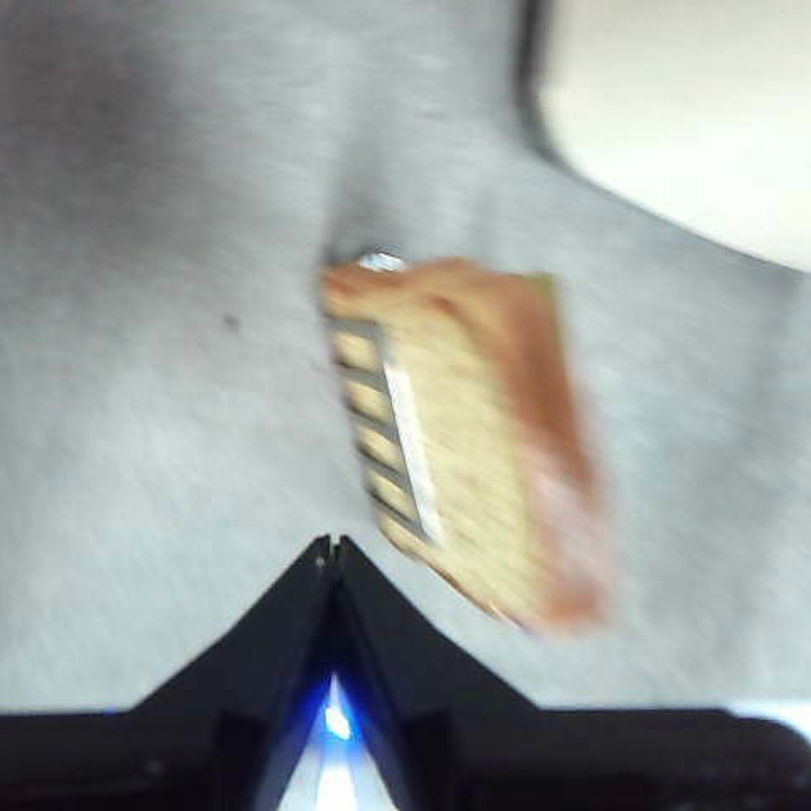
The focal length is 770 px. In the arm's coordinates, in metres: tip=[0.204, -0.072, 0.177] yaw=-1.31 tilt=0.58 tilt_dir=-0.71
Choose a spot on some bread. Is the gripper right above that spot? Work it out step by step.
Bread: at (489, 443)
Spot straight below the gripper: (115, 477)
Error right in the picture ≈ 0.070 m
Error up in the picture ≈ 0.017 m
Picture right, in the arm's axes = (cos(yaw), sin(yaw)) = (cos(-1.31), sin(-1.31)) = (0.258, -0.966)
Picture up, in the arm's axes = (-sin(yaw), cos(yaw)) = (0.966, 0.258)
Move = error right * picture right + error up * picture up = 0.070 * (0.258, -0.966) + 0.017 * (0.966, 0.258) = (0.034, -0.063) m
Goal = tip + move = (0.204, -0.072) + (0.034, -0.063) = (0.238, -0.135) m
Distance to move = sqrt(0.034^2 + (-0.063)^2) = 0.072 m
Lined up (within 0.02 m)? 0.072 >= 0.02, so no
